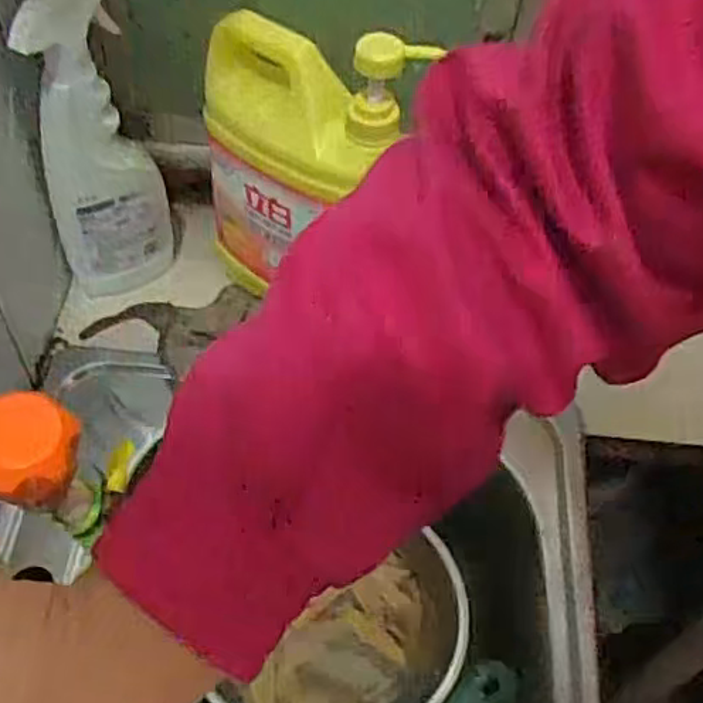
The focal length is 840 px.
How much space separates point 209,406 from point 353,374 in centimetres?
4.8

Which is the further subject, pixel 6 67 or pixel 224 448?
pixel 6 67

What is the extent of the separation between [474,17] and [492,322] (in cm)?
39.8

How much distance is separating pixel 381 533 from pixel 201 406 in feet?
0.239

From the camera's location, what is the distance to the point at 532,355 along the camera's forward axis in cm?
28.4

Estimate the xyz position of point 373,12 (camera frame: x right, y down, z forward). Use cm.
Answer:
(1.4, -23.1, 60.7)

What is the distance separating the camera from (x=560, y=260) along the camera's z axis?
0.272m

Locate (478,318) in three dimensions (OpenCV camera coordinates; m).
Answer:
(0.040, -0.010, 0.275)

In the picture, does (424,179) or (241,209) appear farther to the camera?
(241,209)

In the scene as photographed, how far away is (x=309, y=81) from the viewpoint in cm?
55.6

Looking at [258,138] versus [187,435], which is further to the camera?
[258,138]

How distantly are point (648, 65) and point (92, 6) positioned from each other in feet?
1.370

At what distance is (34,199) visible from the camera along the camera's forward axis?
64.3 centimetres

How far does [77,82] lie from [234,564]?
1.350 feet

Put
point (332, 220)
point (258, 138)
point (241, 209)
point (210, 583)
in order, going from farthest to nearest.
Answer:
point (241, 209), point (258, 138), point (332, 220), point (210, 583)

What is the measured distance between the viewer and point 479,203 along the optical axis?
0.276m

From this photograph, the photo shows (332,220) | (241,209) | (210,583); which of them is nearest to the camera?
(210,583)

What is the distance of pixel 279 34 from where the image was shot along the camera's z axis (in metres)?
0.553

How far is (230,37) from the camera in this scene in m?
0.562

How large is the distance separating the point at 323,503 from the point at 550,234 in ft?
0.363

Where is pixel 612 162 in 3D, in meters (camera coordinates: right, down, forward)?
(0.076, -0.055, 0.260)

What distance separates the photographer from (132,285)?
685mm

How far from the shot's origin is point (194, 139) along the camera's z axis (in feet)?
2.198
